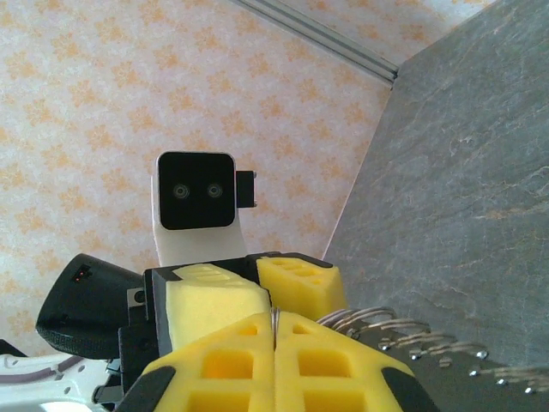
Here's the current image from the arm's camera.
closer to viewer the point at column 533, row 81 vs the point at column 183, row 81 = point at column 533, row 81
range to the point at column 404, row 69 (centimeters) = 69
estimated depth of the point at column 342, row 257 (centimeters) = 62
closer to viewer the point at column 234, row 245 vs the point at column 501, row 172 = point at column 234, row 245
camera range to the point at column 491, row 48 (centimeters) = 44
